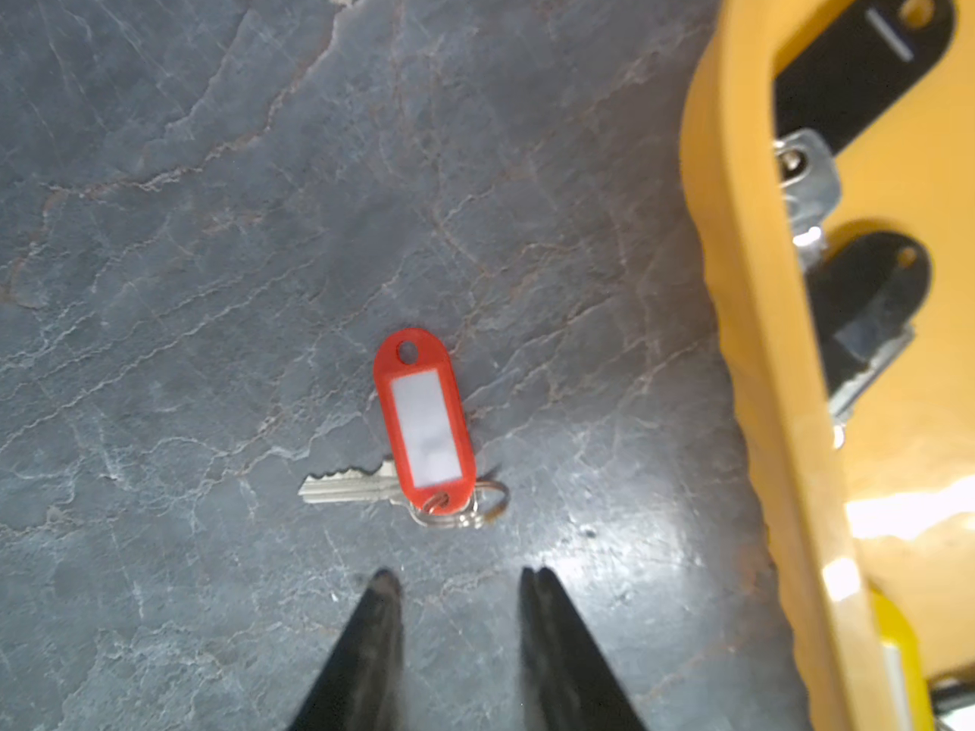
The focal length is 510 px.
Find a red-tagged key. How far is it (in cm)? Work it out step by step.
Pixel: (417, 387)
Edge pixels: (404, 330), (447, 513)
Size in pixels = √((447 - 404)² + (513 - 330)²) = 188 px
True size ≈ 4.9 cm
Distance = focal length · true size / size in pixels = 510 · 4.9 / 188 = 13.3 cm
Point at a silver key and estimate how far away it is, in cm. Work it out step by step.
Pixel: (356, 485)
Edge pixels: (305, 480), (399, 482)
Size in pixels = √((399 - 305)² + (482 - 480)²) = 94 px
True size ≈ 2.9 cm
Distance = focal length · true size / size in pixels = 510 · 2.9 / 94 = 15.7 cm
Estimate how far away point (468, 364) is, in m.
0.140
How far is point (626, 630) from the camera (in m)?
0.142
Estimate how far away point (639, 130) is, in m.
0.126
